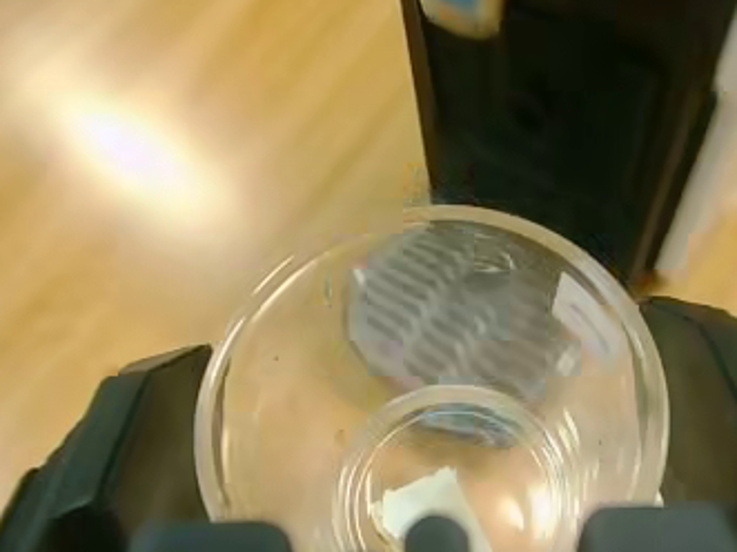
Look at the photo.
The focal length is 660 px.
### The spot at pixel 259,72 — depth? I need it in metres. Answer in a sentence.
The distance from the camera to the spot at pixel 259,72 is 0.345 m.

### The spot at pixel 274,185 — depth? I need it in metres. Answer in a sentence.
The distance from the camera to the spot at pixel 274,185 is 0.307 m.

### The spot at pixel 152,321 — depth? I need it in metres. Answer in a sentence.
The distance from the camera to the spot at pixel 152,321 is 0.279 m.

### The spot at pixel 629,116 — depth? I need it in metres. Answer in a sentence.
The distance from the camera to the spot at pixel 629,116 is 0.172 m.

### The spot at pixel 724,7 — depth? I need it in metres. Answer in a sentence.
The distance from the camera to the spot at pixel 724,7 is 0.136 m.

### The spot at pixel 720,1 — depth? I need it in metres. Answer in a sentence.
The distance from the camera to the spot at pixel 720,1 is 0.136 m.

